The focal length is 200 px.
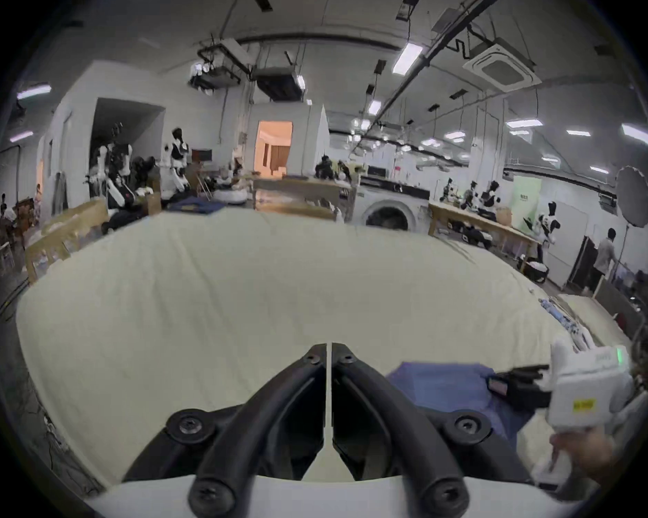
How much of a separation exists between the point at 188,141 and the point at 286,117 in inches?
119.02

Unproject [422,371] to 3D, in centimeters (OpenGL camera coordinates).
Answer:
(14.2, -16.4, -23.2)

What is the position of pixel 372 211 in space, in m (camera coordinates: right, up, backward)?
(0.364, 0.357, -1.410)

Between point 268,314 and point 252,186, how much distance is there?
5.052 feet

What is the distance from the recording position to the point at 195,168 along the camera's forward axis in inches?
143.01

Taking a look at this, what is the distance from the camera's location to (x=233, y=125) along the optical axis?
4.507 meters

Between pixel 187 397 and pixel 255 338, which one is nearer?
pixel 187 397

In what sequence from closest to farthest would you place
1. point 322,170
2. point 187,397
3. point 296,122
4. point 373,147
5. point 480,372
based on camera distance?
1. point 187,397
2. point 480,372
3. point 322,170
4. point 296,122
5. point 373,147

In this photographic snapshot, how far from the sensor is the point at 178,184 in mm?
2679

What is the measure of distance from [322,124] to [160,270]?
6.802 metres

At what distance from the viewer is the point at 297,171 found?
5797 millimetres

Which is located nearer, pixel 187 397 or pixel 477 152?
pixel 187 397

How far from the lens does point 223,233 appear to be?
0.608m

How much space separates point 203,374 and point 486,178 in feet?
24.497

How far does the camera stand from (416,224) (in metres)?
1.428

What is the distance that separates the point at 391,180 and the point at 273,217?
2.997ft

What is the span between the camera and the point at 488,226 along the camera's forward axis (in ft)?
4.439

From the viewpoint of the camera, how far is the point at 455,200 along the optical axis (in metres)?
5.506

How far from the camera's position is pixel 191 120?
345.8cm

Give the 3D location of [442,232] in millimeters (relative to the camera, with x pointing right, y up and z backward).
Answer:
(2797, 629, -4065)

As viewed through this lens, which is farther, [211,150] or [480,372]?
[211,150]

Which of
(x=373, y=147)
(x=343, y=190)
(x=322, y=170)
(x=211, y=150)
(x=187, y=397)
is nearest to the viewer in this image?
(x=187, y=397)

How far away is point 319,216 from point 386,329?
4.763 feet
